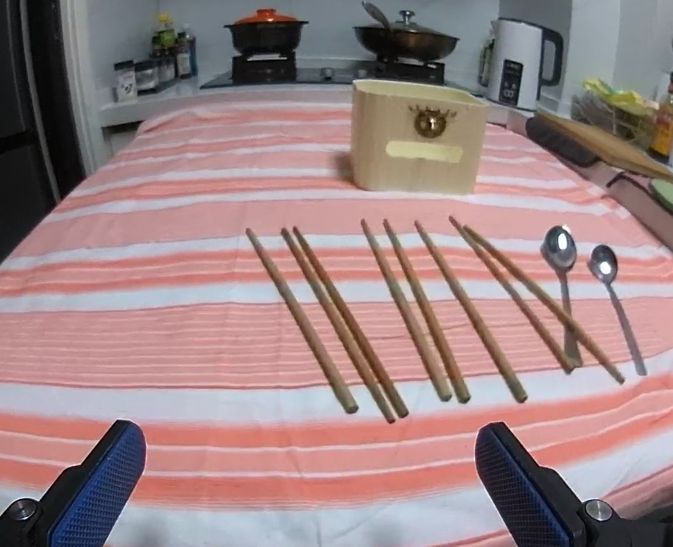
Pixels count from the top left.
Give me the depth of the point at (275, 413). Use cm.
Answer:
21.2 cm from the camera.
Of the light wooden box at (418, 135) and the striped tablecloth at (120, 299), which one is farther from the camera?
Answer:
Looks like the light wooden box.
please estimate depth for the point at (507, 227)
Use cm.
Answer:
42.7 cm from the camera.
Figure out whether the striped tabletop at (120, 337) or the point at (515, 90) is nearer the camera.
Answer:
The striped tabletop at (120, 337), by the look of it.
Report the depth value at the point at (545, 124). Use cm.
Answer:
Its depth is about 73.3 cm.
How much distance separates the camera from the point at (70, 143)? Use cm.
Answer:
77.3 cm.
